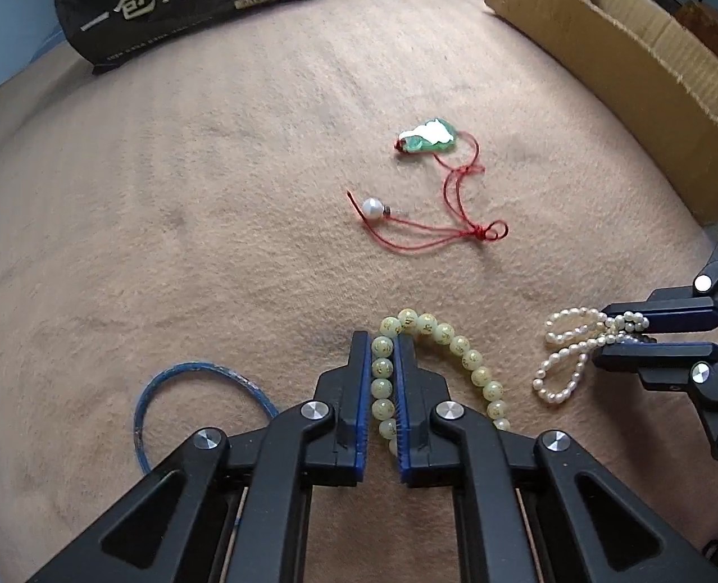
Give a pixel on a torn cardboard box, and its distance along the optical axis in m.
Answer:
(631, 53), 0.117 m

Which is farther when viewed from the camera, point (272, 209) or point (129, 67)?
point (129, 67)

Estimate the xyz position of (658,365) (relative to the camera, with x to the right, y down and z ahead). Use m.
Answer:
(0.108, 0.031, 0.090)

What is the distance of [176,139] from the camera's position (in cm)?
16.5

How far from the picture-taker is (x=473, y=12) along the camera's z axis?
0.673 ft

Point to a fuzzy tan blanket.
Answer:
(182, 238)

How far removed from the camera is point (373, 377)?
0.118 metres

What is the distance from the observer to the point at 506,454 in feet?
0.226

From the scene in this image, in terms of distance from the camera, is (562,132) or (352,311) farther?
(562,132)

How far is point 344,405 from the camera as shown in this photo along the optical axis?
0.275 ft

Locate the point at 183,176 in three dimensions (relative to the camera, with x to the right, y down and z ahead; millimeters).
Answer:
(-91, -57, 156)

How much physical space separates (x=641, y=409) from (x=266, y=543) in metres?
0.162

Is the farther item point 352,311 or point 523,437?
point 352,311

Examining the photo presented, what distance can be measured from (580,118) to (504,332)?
15.1cm

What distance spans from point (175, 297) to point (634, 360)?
7.38 inches

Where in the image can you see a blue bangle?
(195, 367)

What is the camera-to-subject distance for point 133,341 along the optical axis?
0.428 ft

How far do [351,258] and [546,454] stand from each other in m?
0.102

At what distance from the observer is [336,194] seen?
0.149 metres

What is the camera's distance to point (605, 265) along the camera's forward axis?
0.135 metres
